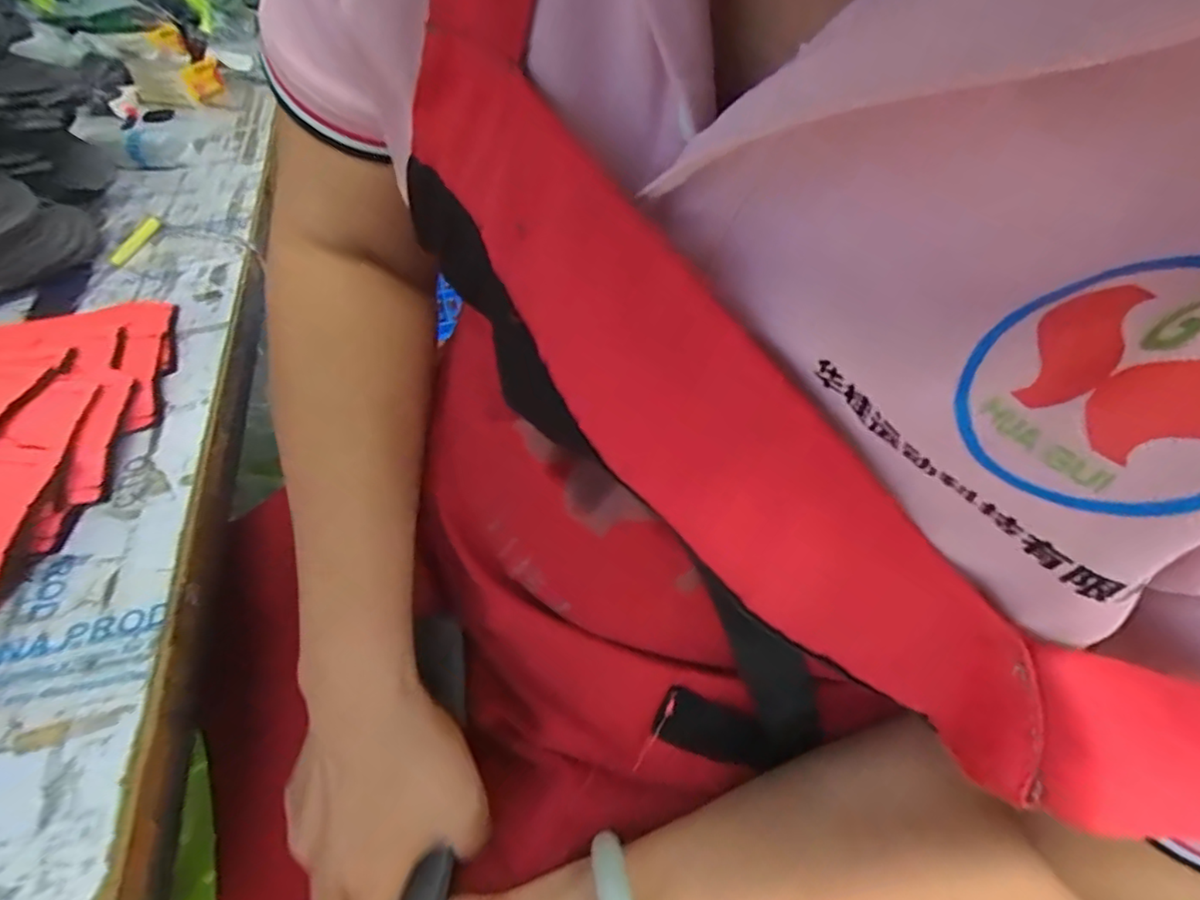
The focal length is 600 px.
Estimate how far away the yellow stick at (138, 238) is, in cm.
57.4
